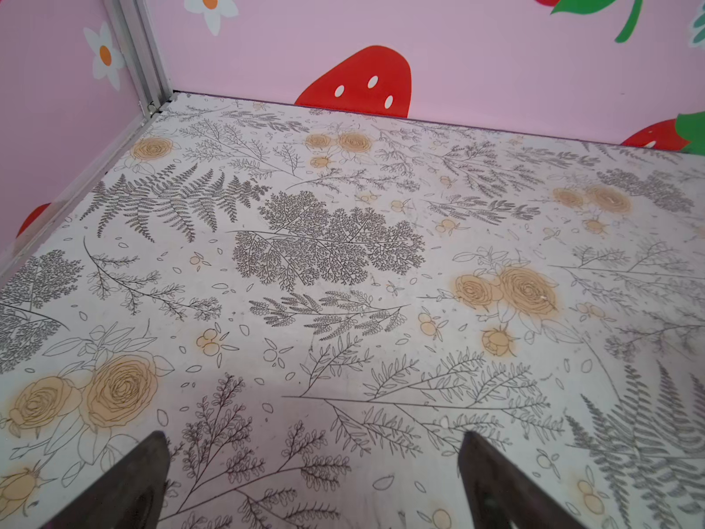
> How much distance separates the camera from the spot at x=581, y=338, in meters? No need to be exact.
0.22
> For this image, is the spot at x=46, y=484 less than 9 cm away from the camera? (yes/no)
No
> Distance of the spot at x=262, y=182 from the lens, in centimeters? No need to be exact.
28
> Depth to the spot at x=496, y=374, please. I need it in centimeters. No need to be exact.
19
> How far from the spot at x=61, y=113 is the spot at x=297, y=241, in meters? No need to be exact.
0.29
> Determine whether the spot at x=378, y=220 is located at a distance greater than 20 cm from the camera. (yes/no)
Yes
